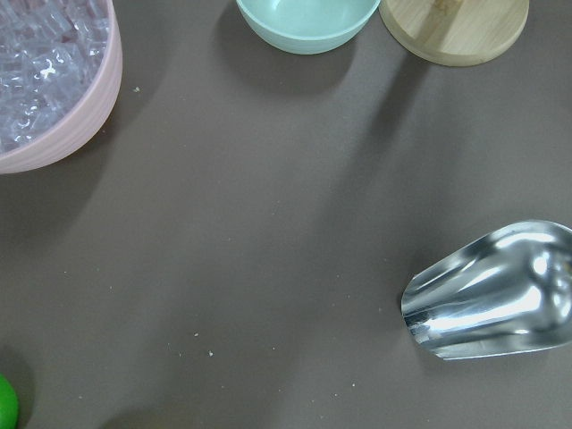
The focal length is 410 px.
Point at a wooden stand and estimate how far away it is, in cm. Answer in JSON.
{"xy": [445, 31], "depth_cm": 39.7}
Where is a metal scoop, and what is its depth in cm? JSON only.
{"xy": [495, 298], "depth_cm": 33.4}
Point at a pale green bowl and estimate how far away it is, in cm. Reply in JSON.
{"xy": [295, 26], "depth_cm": 39.9}
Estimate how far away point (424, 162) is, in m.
0.378
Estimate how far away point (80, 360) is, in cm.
33.6
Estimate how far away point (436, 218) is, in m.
0.368
